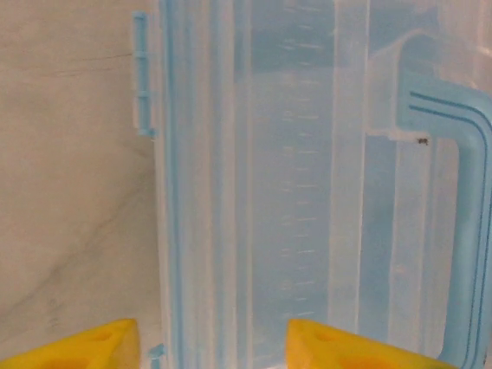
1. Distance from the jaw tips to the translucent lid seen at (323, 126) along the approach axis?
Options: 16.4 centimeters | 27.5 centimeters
16.4 centimeters
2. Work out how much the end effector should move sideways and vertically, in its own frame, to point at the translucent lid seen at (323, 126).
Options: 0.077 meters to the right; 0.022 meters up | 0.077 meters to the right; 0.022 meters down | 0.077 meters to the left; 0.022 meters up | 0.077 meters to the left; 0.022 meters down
0.077 meters to the right; 0.022 meters up
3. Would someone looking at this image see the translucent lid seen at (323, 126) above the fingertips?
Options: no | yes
yes
